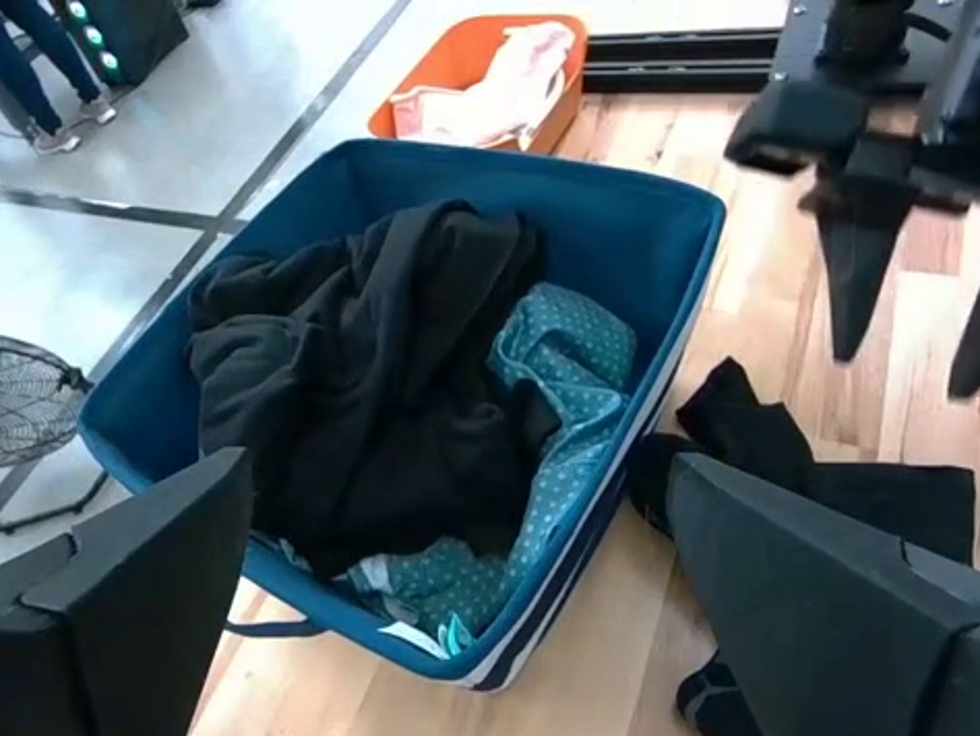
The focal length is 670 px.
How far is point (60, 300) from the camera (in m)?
2.245
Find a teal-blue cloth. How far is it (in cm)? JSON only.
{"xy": [565, 348], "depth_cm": 40.2}
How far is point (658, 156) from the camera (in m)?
0.581
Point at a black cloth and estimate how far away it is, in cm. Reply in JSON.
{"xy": [344, 329], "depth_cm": 39.5}
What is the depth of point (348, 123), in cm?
244.9
